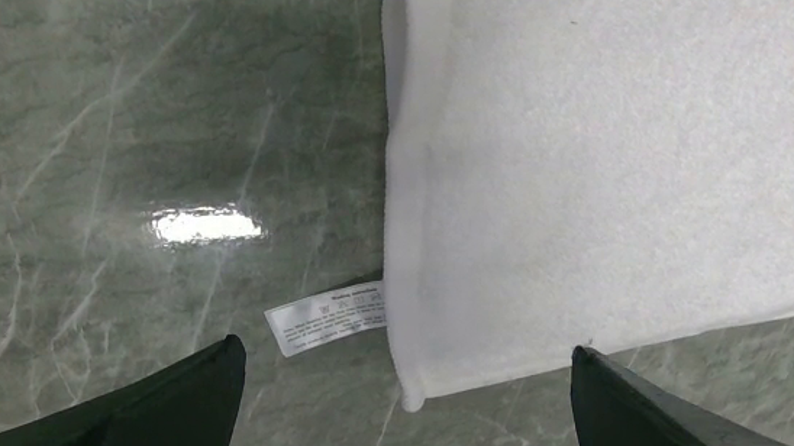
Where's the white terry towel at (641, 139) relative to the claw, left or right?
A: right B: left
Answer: A: right
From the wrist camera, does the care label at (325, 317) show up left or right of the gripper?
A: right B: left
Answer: B: left
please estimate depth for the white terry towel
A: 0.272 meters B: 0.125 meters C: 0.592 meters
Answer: A: 0.272 meters
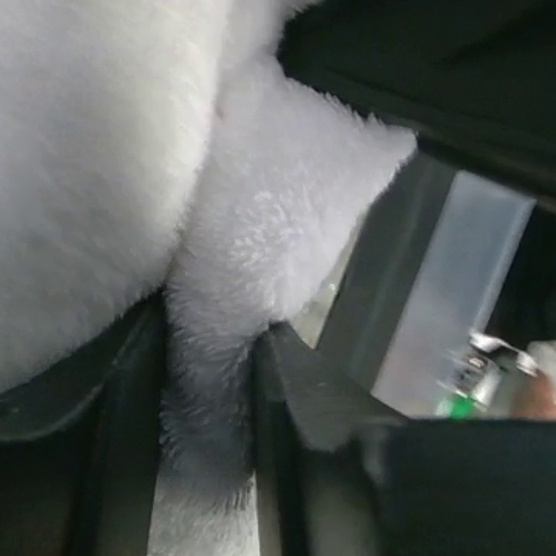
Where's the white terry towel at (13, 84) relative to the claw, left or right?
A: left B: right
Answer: A: left
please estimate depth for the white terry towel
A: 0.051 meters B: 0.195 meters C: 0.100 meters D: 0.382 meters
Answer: C: 0.100 meters
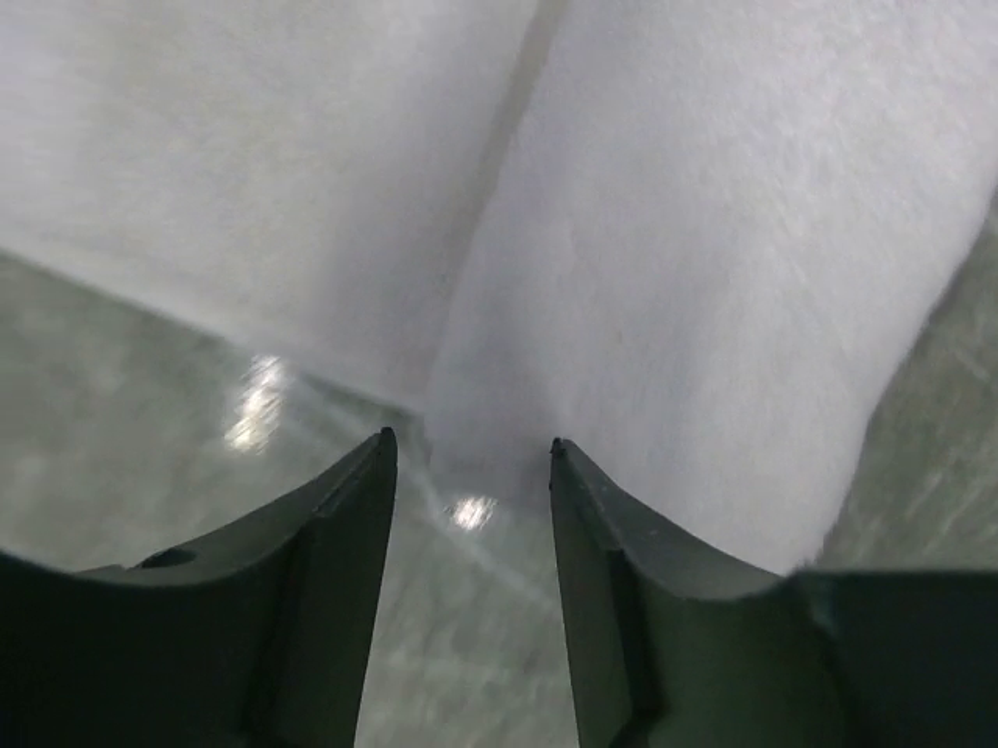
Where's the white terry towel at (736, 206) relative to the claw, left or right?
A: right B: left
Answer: A: right
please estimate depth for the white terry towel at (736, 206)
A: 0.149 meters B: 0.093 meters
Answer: A: 0.149 meters
